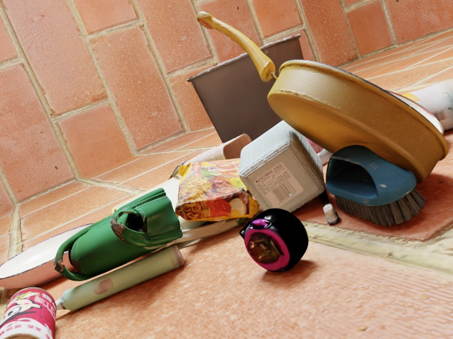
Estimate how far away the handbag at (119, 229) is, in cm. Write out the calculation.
Edges: (55, 269), (174, 210)
True span parallel to the image plane ≈ 15.6 cm
Span in the image = √((174 - 55)² + (269 - 210)²) = 133 px
Focal length ≈ 480 px
Distance = focal length × true span / span in the image = 480 × 15.6 / 133 = 56.3 cm
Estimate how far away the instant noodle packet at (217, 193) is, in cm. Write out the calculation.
Edges: (175, 208), (259, 208)
True span parallel to the image plane ≈ 11.5 cm
Span in the image = 259 - 175 = 84 px
Distance = focal length × true span / span in the image = 480 × 11.5 / 84 = 65.7 cm
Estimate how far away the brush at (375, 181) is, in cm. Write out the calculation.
Edges: (329, 158), (422, 208)
True span parallel to the image plane ≈ 10.7 cm
Span in the image = √((422 - 329)² + (208 - 158)²) = 106 px
Distance = focal length × true span / span in the image = 480 × 10.7 / 106 = 48.5 cm
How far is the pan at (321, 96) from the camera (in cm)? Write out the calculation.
Edges: (199, 21), (440, 123)
True span parallel to the image plane ≈ 30.4 cm
Span in the image = √((440 - 199)² + (123 - 21)²) = 262 px
Distance = focal length × true span / span in the image = 480 × 30.4 / 262 = 55.7 cm
